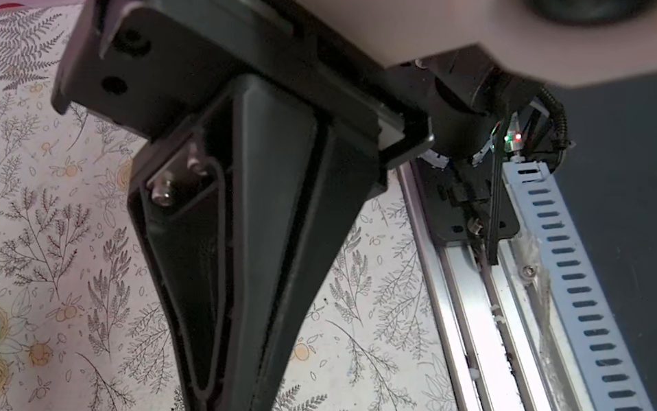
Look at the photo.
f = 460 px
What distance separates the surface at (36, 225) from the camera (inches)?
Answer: 14.9
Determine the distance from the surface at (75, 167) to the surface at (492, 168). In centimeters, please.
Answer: 38.5
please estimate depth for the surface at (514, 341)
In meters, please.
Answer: 0.381
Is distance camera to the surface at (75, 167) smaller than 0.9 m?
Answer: yes
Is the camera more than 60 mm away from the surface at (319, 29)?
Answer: yes
